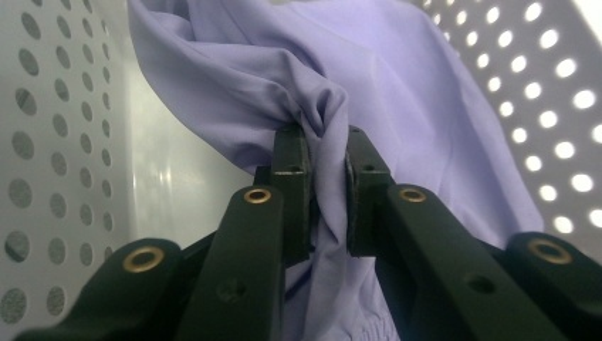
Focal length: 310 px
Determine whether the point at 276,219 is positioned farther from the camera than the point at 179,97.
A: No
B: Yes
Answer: A
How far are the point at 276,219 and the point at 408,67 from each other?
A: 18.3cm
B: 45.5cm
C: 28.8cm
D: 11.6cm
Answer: D
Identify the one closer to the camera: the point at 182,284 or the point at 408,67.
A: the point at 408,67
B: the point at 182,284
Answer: B
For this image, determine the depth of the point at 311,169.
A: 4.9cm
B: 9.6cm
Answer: B
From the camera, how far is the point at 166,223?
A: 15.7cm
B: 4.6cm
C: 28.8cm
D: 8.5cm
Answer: A
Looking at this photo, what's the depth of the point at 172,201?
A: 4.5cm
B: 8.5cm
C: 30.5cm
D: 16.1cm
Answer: D
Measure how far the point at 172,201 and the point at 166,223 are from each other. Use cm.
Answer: 1.2cm
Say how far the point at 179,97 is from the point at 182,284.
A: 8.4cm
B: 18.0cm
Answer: A
